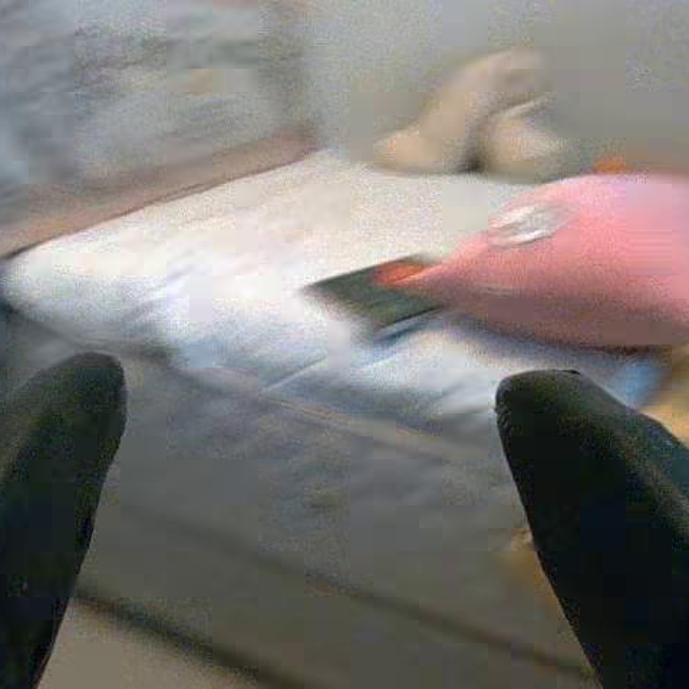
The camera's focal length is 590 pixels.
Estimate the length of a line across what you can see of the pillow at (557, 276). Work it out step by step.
Actual span ≈ 16.4 cm
Edges: (557, 183), (557, 339)
Span in pixels = 339 − 183 = 156 px
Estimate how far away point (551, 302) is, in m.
0.558
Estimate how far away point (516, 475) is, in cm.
9.6
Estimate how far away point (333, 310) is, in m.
0.660
